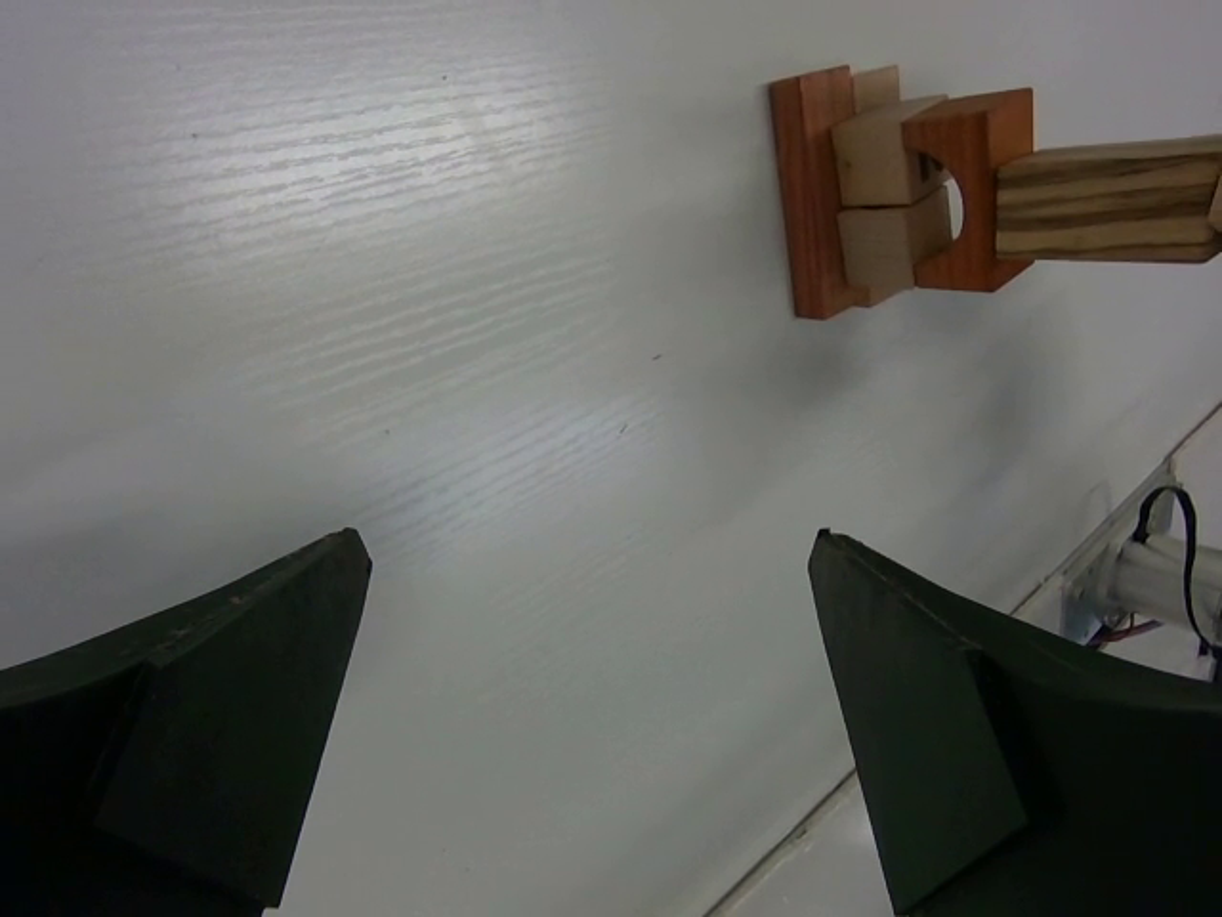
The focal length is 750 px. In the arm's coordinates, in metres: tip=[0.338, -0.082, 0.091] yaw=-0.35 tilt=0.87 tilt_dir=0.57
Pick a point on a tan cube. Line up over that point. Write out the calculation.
Tan cube: pixel (881, 172)
Going straight down, the gripper lands at: (418, 471)
Error right in the picture ≈ 0.164 m
Error up in the picture ≈ 0.093 m
Picture right, in the arm's axes = (cos(yaw), sin(yaw)) = (cos(-0.35), sin(-0.35)) = (0.939, -0.343)
Picture up, in the arm's axes = (-sin(yaw), cos(yaw)) = (0.343, 0.939)
Move = error right × picture right + error up × picture up = 0.164 × (0.939, -0.343) + 0.093 × (0.343, 0.939) = (0.186, 0.031) m
Target = tip + move = (0.338, -0.082) + (0.186, 0.031) = (0.524, -0.051) m
Distance to move = √(0.186² + 0.031²) = 0.189 m
Lined up already (within 0.02 m)? 0.189 ≥ 0.02, so no
